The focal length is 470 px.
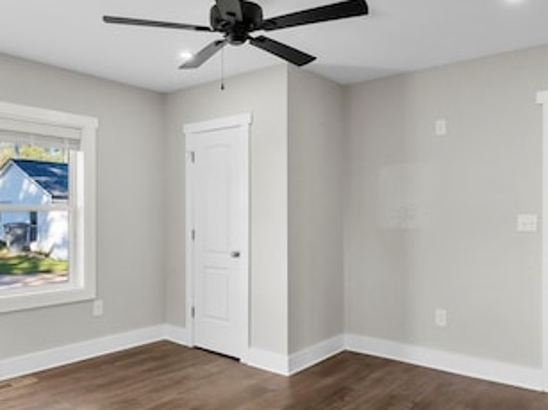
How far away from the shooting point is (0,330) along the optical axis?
3628 millimetres

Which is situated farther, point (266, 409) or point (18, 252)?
point (18, 252)

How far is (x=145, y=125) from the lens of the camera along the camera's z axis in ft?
15.7

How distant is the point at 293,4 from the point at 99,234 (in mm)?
2736

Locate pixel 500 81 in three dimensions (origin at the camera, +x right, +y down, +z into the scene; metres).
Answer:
(1.78, -0.98, 3.89)

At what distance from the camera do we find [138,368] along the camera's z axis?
3.99 m

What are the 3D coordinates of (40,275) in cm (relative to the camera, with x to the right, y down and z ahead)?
(-209, 63, 408)

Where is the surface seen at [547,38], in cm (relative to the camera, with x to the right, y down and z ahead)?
(194, -120, 354)

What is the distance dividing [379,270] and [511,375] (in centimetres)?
132

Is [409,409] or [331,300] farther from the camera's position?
[331,300]

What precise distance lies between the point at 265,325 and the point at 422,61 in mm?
2595

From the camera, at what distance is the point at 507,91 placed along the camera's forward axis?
3.85 metres

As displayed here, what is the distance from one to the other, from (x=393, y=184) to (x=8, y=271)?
3.48m

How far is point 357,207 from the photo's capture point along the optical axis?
4.65 m

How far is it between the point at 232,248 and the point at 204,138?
1.13 meters

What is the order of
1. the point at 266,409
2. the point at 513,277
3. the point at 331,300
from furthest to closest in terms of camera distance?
the point at 331,300, the point at 513,277, the point at 266,409

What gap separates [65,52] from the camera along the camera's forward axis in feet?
11.9

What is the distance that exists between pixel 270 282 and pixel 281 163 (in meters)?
1.03

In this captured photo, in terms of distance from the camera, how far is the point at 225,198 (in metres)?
4.45

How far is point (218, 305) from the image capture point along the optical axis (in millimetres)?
4482

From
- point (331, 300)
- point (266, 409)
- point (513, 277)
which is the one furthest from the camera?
point (331, 300)

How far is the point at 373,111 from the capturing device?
457 cm

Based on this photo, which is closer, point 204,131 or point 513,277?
point 513,277
